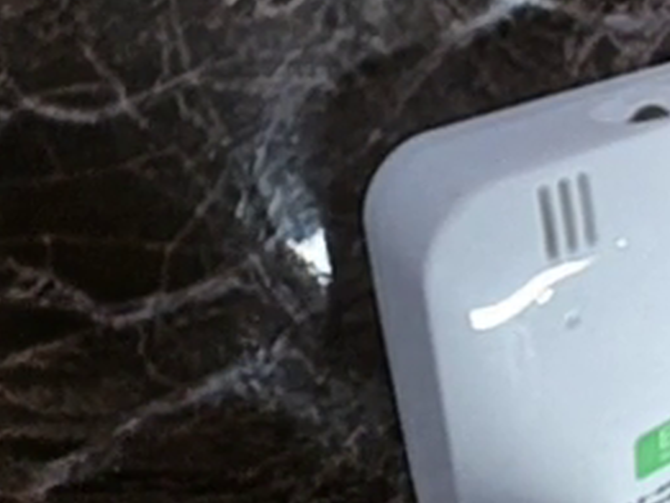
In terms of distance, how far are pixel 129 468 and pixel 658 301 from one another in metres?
0.054

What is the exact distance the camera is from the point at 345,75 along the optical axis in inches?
3.05

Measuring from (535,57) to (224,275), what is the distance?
37 millimetres

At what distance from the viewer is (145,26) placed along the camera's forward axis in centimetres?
6.9

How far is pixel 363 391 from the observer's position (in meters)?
0.093

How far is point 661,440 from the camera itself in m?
0.088

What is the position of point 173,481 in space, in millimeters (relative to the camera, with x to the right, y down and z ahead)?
(-17, 24, 89)

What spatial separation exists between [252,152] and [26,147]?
0.065 ft

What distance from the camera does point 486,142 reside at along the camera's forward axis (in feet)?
0.249

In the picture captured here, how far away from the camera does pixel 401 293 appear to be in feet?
0.242

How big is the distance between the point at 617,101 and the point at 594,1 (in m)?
0.012

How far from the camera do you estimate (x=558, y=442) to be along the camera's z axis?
8.2cm

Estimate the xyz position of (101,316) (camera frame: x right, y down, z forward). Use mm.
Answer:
(-21, 6, 79)

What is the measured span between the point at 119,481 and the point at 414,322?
1.42 inches

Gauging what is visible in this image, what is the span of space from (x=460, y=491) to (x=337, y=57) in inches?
1.62

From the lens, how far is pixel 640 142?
71 mm

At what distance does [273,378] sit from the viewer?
0.088 m

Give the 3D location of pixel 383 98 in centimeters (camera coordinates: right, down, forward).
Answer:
(0.4, -1.4, 8.0)
